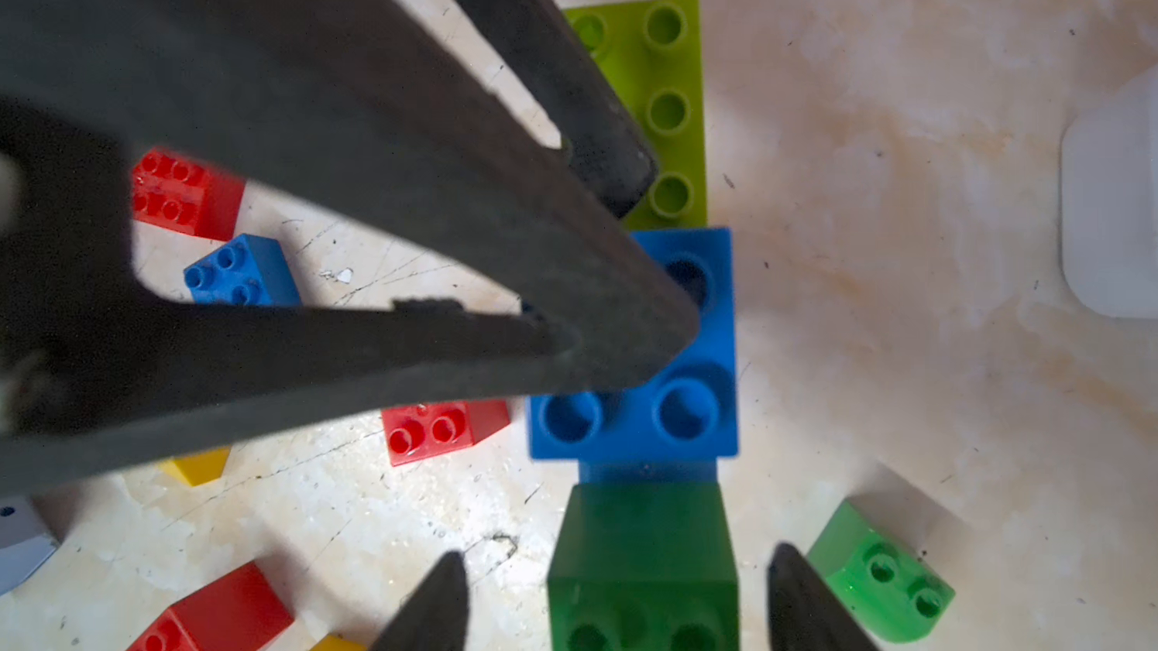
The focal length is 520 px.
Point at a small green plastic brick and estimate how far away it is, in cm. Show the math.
Position in the image: (640, 582)
Edges: (547, 580), (736, 576)
Apparent size = sqrt((736 - 547)^2 + (580 - 576)^2) = 189 px
True size: about 3.0 cm
Depth = focal length * true size / apparent size = 520 * 3.0 / 189 = 8.3 cm
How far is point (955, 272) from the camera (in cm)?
19.7
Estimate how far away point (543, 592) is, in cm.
21.0
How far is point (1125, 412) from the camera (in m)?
0.187
